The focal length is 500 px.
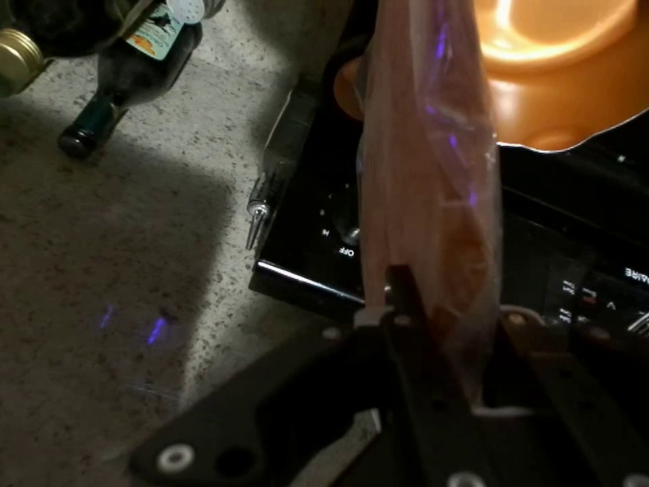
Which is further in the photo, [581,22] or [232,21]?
[232,21]

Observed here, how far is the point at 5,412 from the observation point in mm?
390

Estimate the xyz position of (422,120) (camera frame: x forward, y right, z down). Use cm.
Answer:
(13.6, 2.7, -3.4)

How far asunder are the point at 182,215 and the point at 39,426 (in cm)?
22.8

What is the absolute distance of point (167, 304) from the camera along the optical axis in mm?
470

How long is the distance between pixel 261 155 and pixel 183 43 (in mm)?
159

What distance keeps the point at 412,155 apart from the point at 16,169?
481 millimetres

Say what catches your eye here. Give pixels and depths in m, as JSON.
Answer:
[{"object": "package", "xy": [423, 141], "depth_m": 0.137}, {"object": "pot", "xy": [551, 107], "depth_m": 0.454}]

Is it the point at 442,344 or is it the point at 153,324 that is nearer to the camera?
the point at 442,344

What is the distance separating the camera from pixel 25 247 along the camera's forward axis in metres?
0.458

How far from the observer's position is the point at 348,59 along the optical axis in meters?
0.388

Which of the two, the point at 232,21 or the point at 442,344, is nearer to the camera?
the point at 442,344

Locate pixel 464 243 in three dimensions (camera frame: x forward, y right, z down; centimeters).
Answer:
(12.6, 3.6, 0.0)

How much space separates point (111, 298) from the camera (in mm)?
458

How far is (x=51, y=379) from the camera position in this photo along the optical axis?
41.0 cm

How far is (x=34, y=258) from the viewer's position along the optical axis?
17.93 inches

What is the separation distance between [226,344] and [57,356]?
0.454 ft

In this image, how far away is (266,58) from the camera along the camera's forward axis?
633mm
